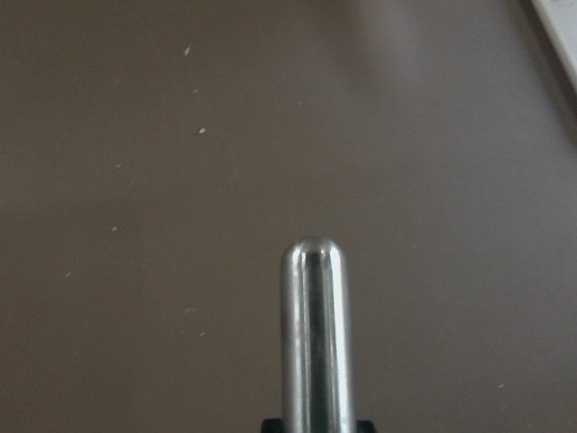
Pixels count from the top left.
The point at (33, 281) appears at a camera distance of 28.2 cm.
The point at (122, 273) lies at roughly 29.4 cm from the camera.
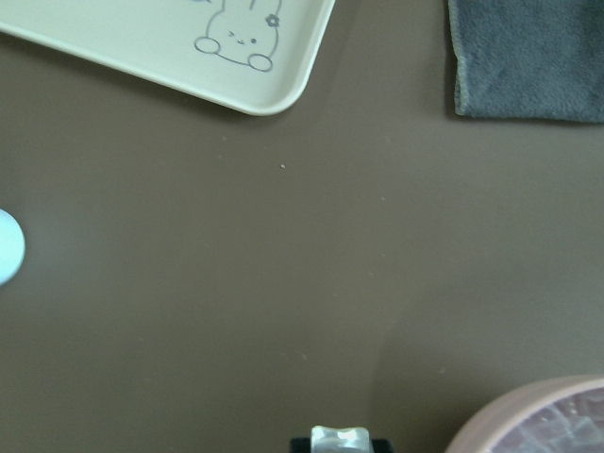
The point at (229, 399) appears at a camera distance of 29.9 cm.
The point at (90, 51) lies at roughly 32.4 cm from the camera.
